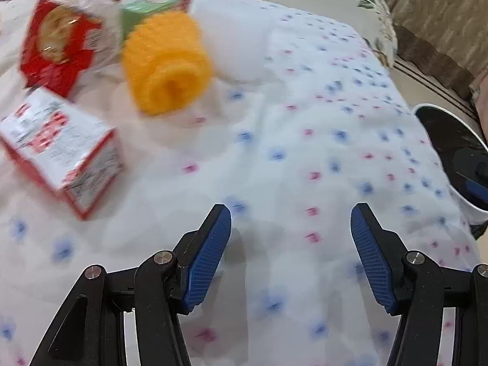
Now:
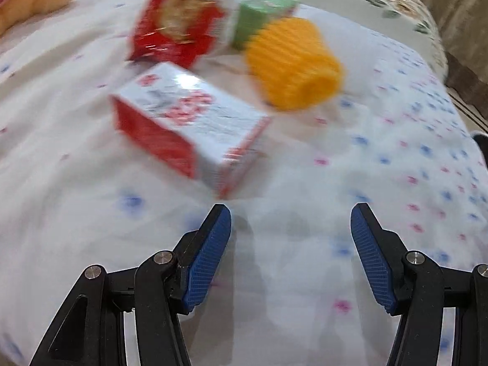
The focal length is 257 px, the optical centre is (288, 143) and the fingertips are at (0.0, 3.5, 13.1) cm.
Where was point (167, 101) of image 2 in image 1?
[33, 128]
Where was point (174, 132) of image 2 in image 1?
[30, 160]
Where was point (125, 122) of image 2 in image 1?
[12, 153]
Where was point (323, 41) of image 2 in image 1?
[190, 33]
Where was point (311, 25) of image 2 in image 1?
[181, 18]
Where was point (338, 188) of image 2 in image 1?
[204, 198]
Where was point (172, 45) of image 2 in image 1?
[52, 68]
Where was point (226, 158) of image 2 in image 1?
[64, 182]
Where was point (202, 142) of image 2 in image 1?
[49, 167]
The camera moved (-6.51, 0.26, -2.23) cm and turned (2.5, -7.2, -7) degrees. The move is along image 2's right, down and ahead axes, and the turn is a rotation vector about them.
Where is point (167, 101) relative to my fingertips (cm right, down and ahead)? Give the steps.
Match in image 1: (33, 128)
Lens distortion: too large to triangulate
Estimated depth ≈ 13.0 cm
Right of the camera ≈ -6.7 cm
Down from the camera ≈ -2.3 cm
Offset = (right, down, depth) - fingertips = (-6.7, -2.3, 13.0) - (0.0, 3.5, 13.1) = (-6.7, -5.8, -0.1) cm
If I closed now, would that point be between the fingertips? no
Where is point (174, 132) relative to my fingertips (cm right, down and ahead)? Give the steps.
Match in image 1: (30, 160)
Lens distortion: too large to triangulate
Estimated depth ≈ 11.8 cm
Right of the camera ≈ -5.6 cm
Down from the camera ≈ -0.5 cm
Offset = (right, down, depth) - fingertips = (-5.6, -0.5, 11.8) - (0.0, 3.5, 13.1) = (-5.6, -4.0, -1.3) cm
If I closed now, would that point be between the fingertips? no
